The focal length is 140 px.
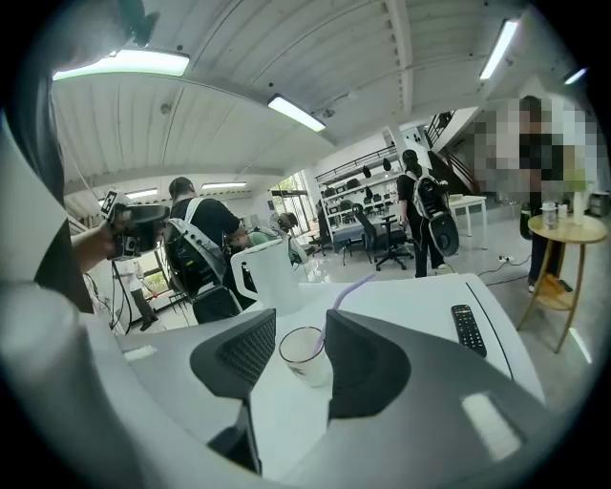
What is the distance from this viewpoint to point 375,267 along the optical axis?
7.259 feet

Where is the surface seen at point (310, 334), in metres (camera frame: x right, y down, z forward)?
(0.014, 0.164, 0.232)

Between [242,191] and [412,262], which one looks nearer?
[412,262]

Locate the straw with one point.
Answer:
(344,292)

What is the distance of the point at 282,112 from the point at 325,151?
2378mm

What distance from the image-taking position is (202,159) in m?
2.317

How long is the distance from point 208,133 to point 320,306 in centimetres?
279.3

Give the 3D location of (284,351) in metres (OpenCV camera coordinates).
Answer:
(-0.031, 0.182, 0.206)

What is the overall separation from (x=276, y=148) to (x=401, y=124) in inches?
114.30

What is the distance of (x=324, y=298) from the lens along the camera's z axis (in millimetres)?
502

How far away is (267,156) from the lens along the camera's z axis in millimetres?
3123

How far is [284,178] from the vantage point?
437.5 centimetres

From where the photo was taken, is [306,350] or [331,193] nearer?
[306,350]

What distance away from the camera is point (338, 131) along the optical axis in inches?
108.83

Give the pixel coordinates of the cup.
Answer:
(306, 356)

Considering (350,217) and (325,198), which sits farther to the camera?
(350,217)

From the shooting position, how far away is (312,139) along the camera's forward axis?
9.580 ft

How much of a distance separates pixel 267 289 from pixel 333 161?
31.358ft

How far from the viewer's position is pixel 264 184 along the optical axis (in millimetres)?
4680
